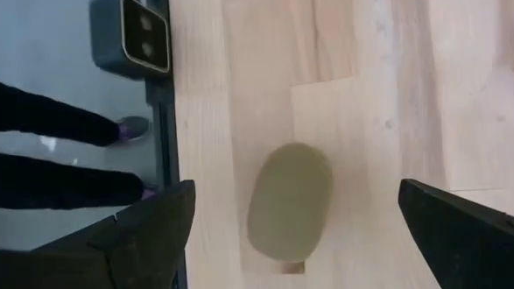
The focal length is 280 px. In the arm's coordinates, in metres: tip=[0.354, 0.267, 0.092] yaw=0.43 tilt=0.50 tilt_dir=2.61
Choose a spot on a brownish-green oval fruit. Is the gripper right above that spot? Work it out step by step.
Brownish-green oval fruit: at (290, 202)
Spot straight below the gripper: (315, 180)
Offset right in the image ≈ -0.012 m
Offset up in the image ≈ -0.012 m
Image right, in the arm's axes = (cos(yaw), sin(yaw)) = (cos(0.43), sin(0.43)) = (0.909, 0.417)
Image up, in the arm's axes = (-sin(yaw), cos(yaw)) = (-0.417, 0.909)
Move = offset right × image right + offset up × image up = -0.012 × (0.909, 0.417) + (-0.012) × (-0.417, 0.909) = (-0.006, -0.016) m
Goal = tip + move = (0.354, 0.267) + (-0.006, -0.016) = (0.348, 0.251) m
Distance to move = √((-0.006)² + (-0.016)²) = 0.017 m
Lined up (within 0.02 m)? 0.017 < 0.02, so yes
